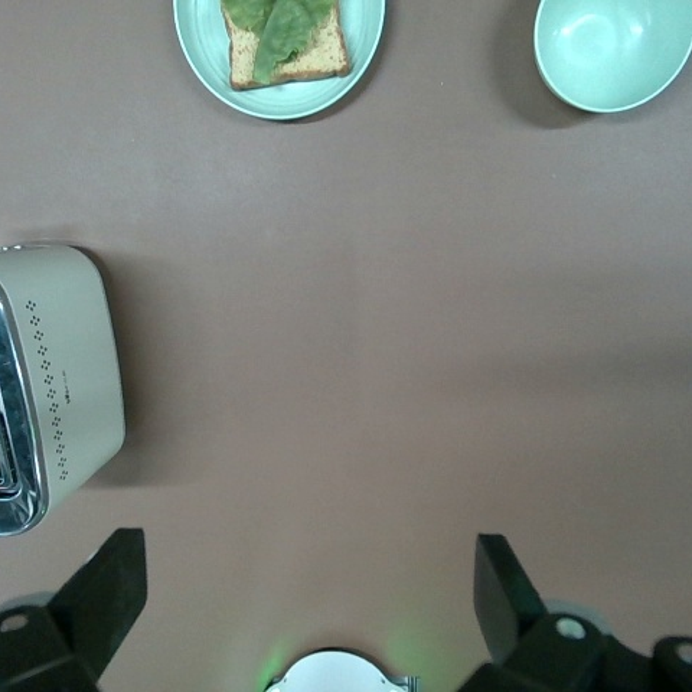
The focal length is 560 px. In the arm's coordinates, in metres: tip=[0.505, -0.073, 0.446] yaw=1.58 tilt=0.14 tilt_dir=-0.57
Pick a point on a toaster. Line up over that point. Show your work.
Toaster: at (6, 330)
Where the gripper would land: (368, 324)
Gap right in the image ~ -0.288 m
Gap up in the image ~ 0.027 m
Image right, in the arm's axes = (cos(yaw), sin(yaw)) = (cos(1.58), sin(1.58)) = (-0.009, 1.000)
Image up, in the arm's axes = (-sin(yaw), cos(yaw)) = (-1.000, -0.009)
Move = gap right * image right + gap up * image up = -0.288 * (-0.009, 1.000) + 0.027 * (-1.000, -0.009) = (-0.024, -0.288) m
Target = tip + move = (0.505, -0.073) + (-0.024, -0.288) = (0.481, -0.361) m
Distance to move = sqrt((-0.024)**2 + (-0.288)**2) = 0.289 m
Lined up already (within 0.02 m)? 0.289 >= 0.02, so no
